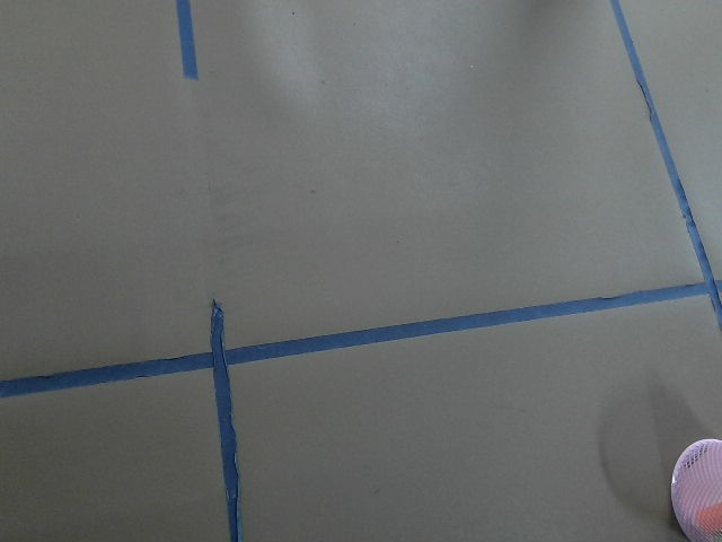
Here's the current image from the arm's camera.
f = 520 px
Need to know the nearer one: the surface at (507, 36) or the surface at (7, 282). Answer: surface at (7, 282)
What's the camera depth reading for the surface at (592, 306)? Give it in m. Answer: 0.411
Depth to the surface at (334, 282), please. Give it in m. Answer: 0.372
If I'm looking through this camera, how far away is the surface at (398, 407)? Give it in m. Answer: 0.359
